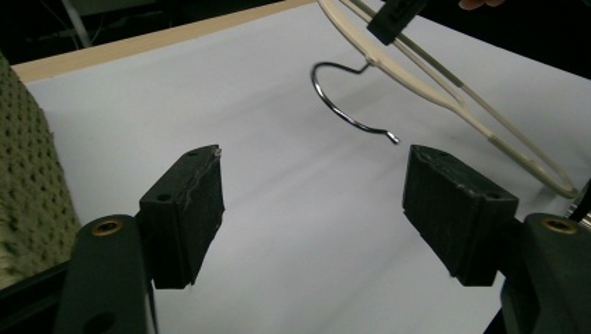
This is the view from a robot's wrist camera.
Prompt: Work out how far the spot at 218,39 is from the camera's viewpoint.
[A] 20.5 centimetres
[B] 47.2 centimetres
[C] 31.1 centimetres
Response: [B] 47.2 centimetres

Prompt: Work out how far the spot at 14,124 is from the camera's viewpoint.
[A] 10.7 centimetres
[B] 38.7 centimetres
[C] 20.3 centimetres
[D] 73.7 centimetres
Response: [C] 20.3 centimetres

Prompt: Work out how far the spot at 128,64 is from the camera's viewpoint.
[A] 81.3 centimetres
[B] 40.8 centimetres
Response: [B] 40.8 centimetres

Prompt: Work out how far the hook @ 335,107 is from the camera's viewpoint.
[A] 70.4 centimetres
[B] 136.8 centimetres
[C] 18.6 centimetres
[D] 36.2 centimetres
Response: [D] 36.2 centimetres

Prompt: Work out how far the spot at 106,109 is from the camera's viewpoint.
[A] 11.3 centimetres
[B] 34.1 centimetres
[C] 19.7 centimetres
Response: [B] 34.1 centimetres

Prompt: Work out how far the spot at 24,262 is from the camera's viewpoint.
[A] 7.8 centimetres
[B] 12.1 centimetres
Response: [B] 12.1 centimetres

